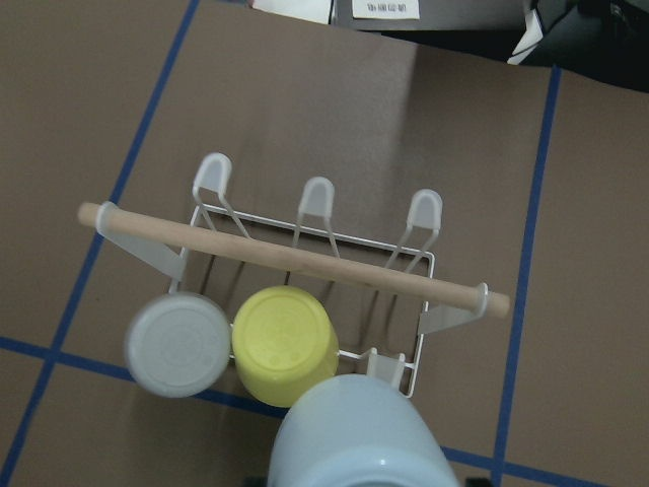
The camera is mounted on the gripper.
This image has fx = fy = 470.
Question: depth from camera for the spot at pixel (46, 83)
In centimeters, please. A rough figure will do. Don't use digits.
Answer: Forty-nine centimetres

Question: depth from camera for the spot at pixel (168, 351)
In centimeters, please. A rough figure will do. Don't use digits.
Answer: Twenty-seven centimetres

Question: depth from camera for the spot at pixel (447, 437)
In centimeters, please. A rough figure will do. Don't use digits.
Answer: Forty centimetres

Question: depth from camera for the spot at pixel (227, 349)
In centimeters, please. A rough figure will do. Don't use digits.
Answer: Twenty-seven centimetres

